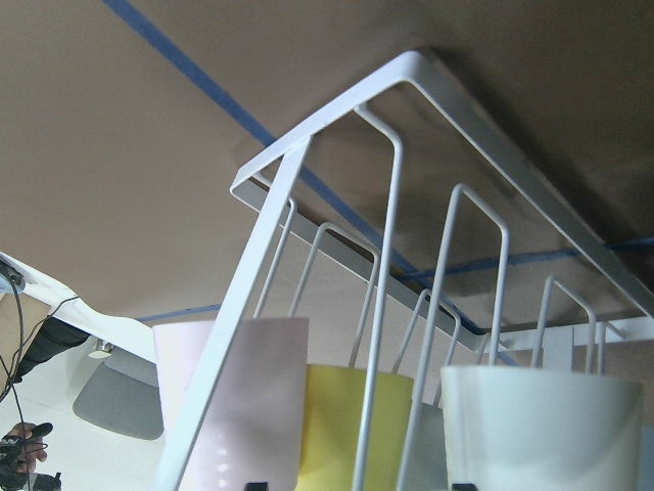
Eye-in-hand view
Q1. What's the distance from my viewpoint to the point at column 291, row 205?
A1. around 10.7 inches

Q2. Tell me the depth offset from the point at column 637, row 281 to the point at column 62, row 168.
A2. around 2.5 inches

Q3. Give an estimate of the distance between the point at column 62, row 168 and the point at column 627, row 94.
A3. around 12.5 inches

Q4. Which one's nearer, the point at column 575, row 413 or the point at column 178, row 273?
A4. the point at column 575, row 413

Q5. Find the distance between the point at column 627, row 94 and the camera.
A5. around 6.6 inches

